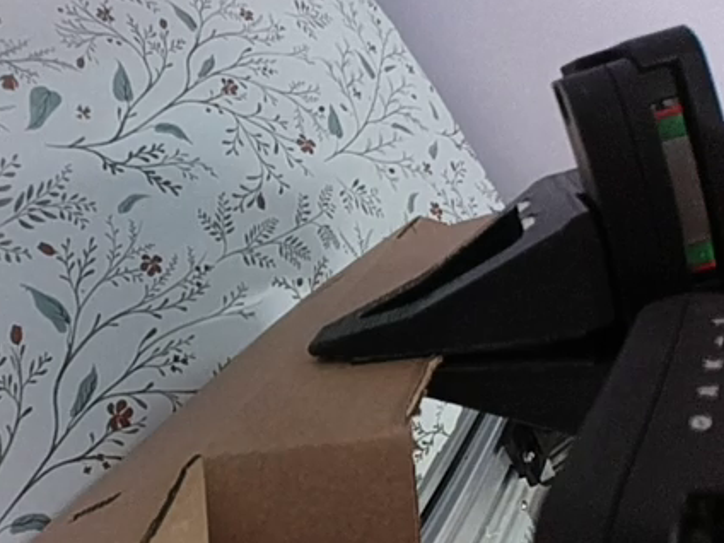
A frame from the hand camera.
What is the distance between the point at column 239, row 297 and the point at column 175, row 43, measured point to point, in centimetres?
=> 19.2
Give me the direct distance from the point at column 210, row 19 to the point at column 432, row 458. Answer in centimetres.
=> 38.4
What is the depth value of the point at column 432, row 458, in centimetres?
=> 43.7
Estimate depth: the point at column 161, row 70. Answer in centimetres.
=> 36.4
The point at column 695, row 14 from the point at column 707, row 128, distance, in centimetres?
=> 58.7
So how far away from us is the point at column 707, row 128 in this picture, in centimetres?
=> 8.8
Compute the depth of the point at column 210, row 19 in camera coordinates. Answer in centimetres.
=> 41.6
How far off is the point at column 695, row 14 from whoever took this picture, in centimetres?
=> 52.2
